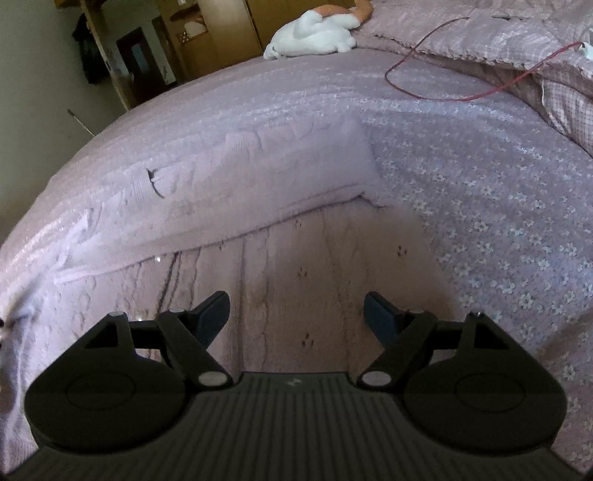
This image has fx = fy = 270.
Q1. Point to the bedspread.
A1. (x=500, y=221)

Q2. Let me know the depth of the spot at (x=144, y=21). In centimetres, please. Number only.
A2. 227.6

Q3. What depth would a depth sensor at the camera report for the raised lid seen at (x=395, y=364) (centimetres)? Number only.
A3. Not visible.

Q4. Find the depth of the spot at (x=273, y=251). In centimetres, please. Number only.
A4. 21.4

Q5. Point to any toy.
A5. (x=315, y=33)

